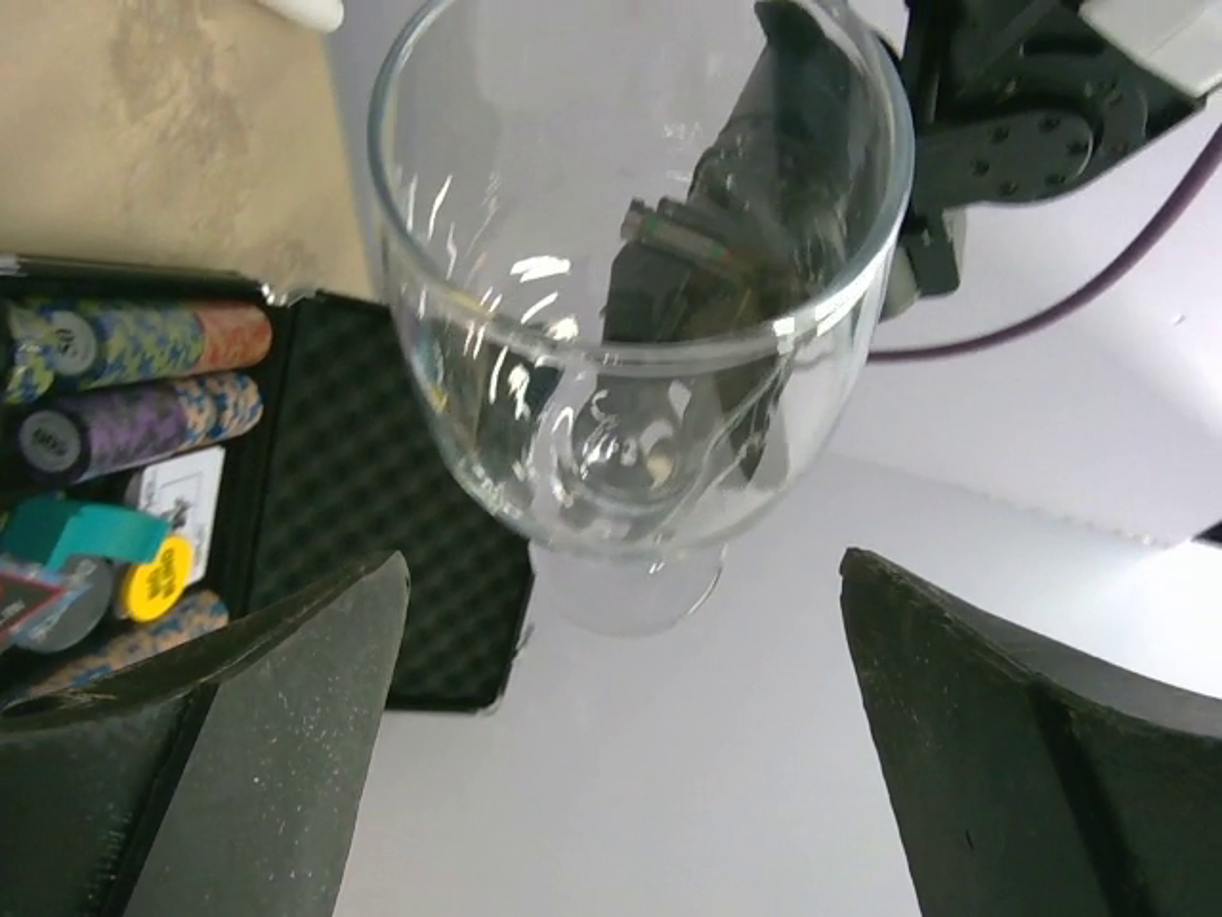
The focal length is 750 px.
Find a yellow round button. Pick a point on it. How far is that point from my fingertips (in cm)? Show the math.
Where the fingertips would meet: at (618, 560), depth ≈ 14.9 cm
Yellow round button: at (155, 583), depth ≈ 41.9 cm
Ahead = object depth - fingertip depth = 41.9 - 14.9 = 27.0 cm
Right of the fingertips ≈ -26.4 cm
Down from the fingertips ≈ 4.6 cm
Straight-line distance = sqrt(ahead^2 + right^2 + down^2) = sqrt(27.0^2 + (-26.4)^2 + 4.6^2) = 38.0 cm
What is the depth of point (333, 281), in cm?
61.2
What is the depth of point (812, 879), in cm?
63.2
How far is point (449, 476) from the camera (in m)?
0.55
